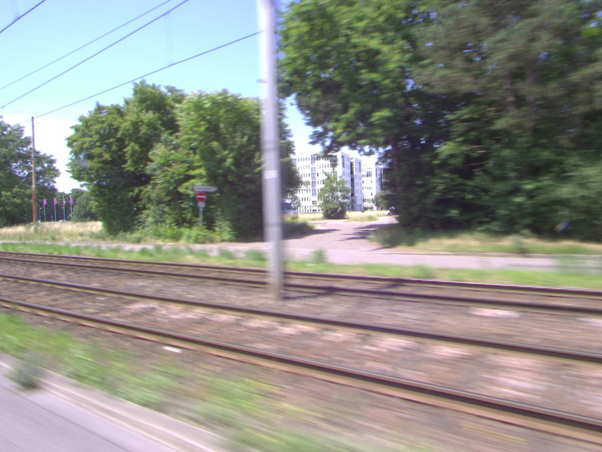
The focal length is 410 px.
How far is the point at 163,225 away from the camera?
2867 centimetres

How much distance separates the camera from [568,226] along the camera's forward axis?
14087 mm

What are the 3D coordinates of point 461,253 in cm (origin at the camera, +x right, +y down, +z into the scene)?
(611, 101, 1512)

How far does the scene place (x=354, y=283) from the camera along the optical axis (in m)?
9.19

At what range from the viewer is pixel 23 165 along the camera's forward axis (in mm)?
51307

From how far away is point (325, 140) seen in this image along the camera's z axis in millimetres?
24207

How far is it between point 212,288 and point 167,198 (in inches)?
795

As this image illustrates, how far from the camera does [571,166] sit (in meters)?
14.0

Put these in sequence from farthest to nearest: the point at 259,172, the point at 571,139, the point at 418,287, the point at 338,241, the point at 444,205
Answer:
the point at 259,172
the point at 338,241
the point at 444,205
the point at 571,139
the point at 418,287

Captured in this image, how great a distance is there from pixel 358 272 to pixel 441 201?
423 inches

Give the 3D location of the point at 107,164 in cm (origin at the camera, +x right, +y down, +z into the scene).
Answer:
(-1363, -421, 3040)

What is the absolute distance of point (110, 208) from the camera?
32.5 m

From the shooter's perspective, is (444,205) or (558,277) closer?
(558,277)

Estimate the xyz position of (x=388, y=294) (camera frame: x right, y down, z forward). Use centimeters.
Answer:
(158, 118, 724)

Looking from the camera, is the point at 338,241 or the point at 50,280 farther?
the point at 338,241

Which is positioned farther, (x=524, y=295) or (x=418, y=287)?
(x=418, y=287)

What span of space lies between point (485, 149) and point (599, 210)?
604cm

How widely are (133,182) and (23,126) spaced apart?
2573 centimetres

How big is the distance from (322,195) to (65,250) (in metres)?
39.6

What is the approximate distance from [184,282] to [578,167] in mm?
13181

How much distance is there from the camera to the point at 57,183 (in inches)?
1958

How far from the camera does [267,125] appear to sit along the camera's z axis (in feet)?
24.2

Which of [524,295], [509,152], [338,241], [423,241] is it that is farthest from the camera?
[338,241]
